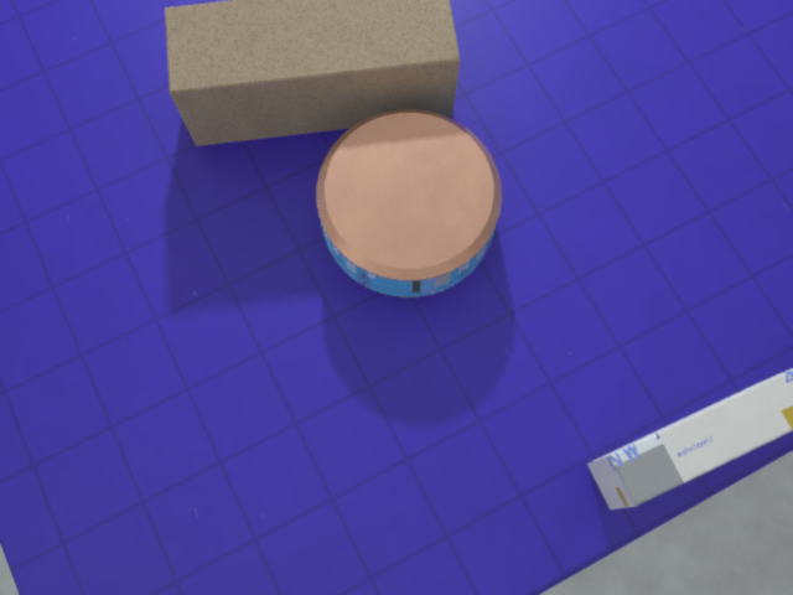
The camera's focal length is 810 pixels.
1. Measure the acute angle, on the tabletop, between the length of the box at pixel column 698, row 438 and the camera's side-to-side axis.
24°
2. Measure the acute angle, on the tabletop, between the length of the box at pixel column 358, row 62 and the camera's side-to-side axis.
7°
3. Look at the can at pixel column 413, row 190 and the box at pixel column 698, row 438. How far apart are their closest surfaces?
10.2 centimeters
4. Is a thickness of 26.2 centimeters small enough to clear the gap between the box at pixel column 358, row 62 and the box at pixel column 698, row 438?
no
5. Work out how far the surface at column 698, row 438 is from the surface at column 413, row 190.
16.1 centimeters
